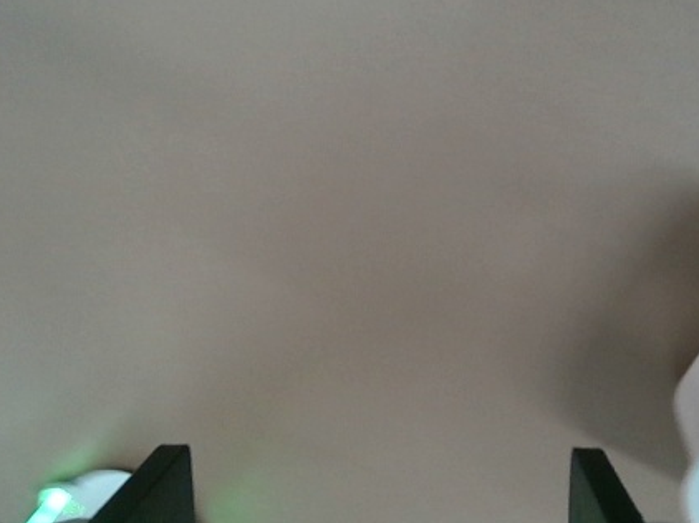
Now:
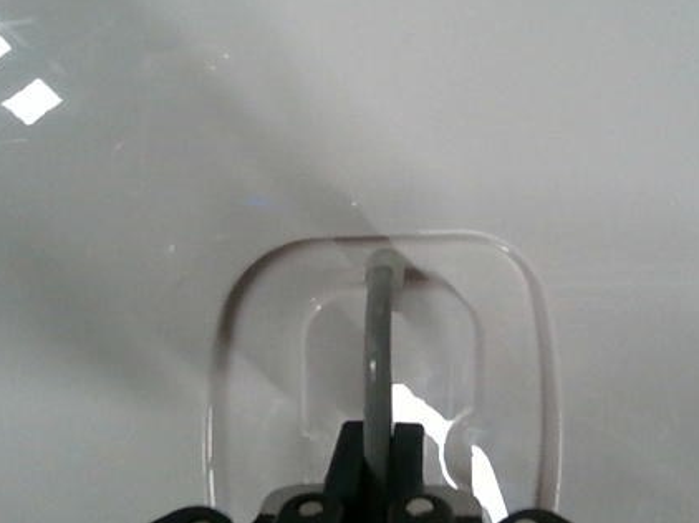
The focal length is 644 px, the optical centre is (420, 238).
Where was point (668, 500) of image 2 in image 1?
out of view
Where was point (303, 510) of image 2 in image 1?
on the gripper
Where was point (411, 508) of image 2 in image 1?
on the gripper
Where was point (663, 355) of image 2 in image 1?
out of view
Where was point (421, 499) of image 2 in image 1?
on the gripper
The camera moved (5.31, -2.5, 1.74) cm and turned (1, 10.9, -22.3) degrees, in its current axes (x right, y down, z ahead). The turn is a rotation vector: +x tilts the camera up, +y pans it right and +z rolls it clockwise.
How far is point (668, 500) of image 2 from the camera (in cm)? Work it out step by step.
Same point in image 1: out of view, so can't triangulate
Estimated depth ≈ 19.6 cm
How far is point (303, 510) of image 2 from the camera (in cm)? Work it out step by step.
Same point in image 1: it moves with the camera, so can't triangulate
Estimated depth ≈ 11.8 cm
